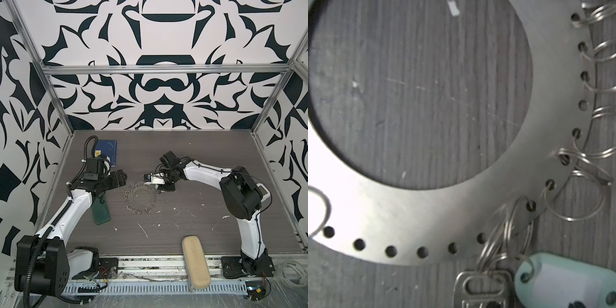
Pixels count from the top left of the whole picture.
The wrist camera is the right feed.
Seen from the camera, the spot at pixel (525, 182) lies at a depth of eleven centimetres.
Along the camera's viewing axis, the spot at pixel (328, 218) is twelve centimetres out.
From the lens, the spot at pixel (445, 180) is about eleven centimetres away.
Looking through the camera, the spot at pixel (433, 162) is about eleven centimetres away.
In this image, the depth of the spot at pixel (611, 223) is roughly eleven centimetres.
The spot at pixel (529, 210) sits eleven centimetres from the camera.
The depth of the spot at pixel (594, 276) is ten centimetres.
